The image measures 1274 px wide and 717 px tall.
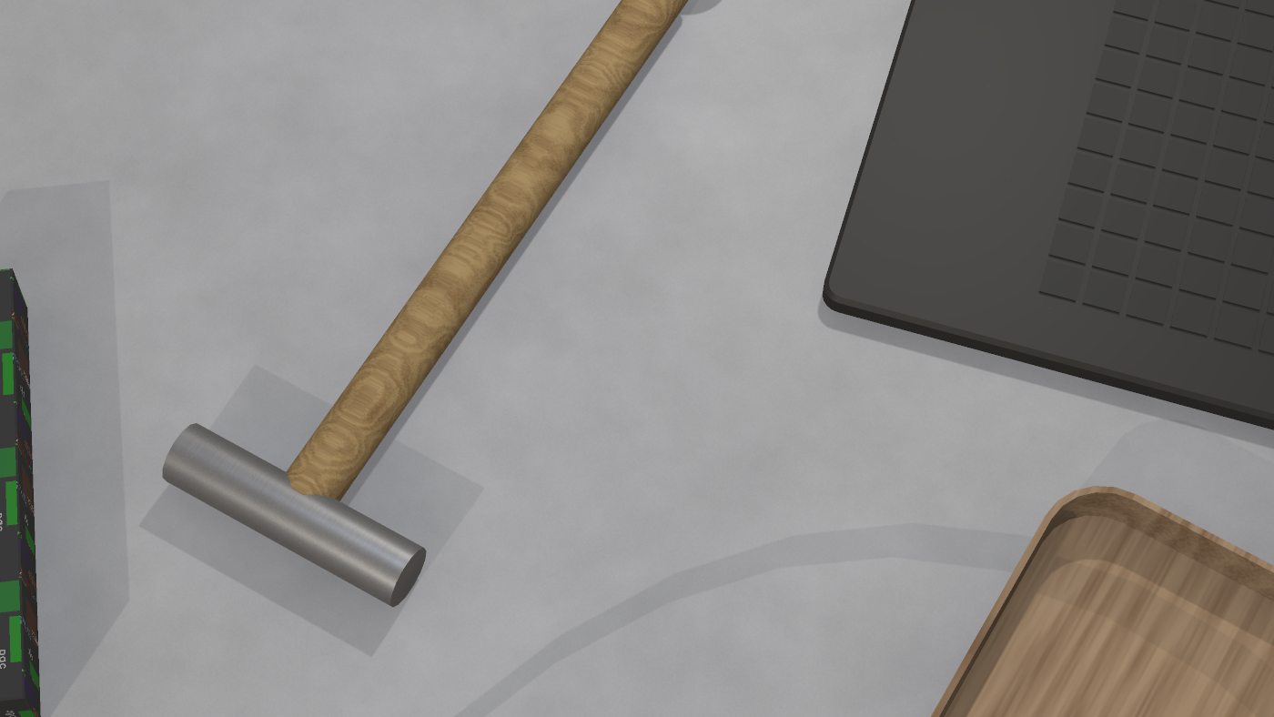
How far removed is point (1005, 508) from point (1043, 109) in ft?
0.626

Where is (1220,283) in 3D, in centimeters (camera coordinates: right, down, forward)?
(25.0, -3.2, 114.4)

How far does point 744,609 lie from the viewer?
42.65 inches

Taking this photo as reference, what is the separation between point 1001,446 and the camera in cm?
112.0

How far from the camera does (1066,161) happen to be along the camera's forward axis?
1171mm

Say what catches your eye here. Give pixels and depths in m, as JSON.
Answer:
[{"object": "hammer", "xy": [416, 339], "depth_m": 1.110}]

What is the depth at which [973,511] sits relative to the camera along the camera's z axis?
1.105 metres

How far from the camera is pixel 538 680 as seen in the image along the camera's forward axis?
1.067 metres

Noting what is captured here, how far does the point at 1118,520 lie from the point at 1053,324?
0.090 m

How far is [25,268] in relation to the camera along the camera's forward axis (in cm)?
115.1

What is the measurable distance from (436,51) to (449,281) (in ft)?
0.448

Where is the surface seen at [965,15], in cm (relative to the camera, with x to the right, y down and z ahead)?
(14.8, -15.5, 120.7)

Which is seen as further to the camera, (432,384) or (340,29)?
(340,29)

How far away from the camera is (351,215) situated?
1.166 m

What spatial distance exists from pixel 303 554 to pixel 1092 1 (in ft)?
1.440

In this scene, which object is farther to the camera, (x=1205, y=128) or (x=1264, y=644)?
(x=1205, y=128)

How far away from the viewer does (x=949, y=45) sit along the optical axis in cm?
119.9

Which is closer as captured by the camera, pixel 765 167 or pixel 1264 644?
pixel 1264 644
